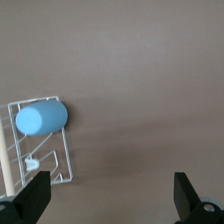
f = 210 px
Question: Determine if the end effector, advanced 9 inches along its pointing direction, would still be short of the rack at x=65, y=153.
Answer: Yes

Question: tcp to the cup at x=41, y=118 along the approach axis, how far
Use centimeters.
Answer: 23.4 centimeters

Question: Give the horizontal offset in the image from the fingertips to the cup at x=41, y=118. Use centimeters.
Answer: Left 15.2 centimeters

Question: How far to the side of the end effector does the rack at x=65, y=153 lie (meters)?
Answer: Left 0.154 meters

